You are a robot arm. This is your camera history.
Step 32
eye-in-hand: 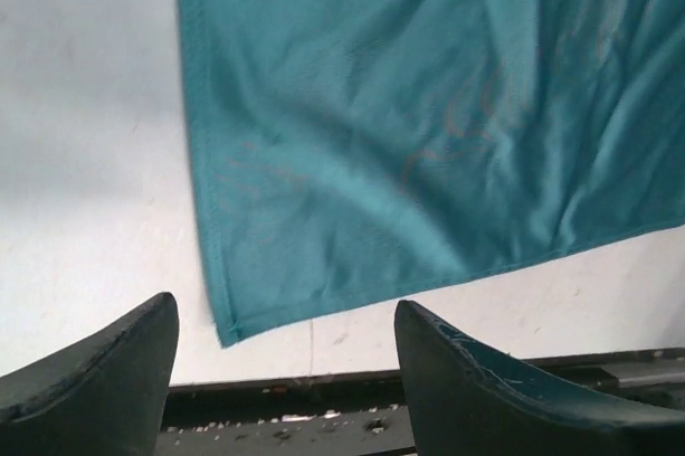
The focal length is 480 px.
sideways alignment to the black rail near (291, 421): 4 mm to the right
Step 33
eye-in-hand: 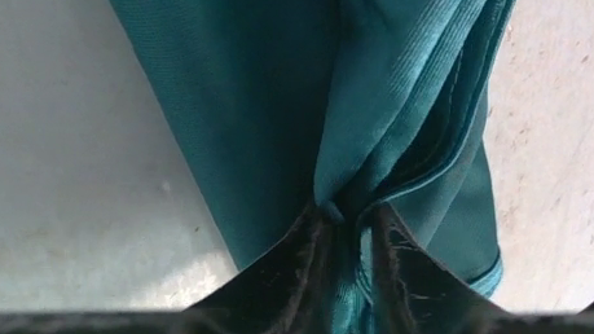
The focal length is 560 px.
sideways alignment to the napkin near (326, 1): 6 mm to the left
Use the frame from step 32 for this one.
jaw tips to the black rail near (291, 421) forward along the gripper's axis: 20 mm
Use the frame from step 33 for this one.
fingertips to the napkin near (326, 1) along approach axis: 34 mm
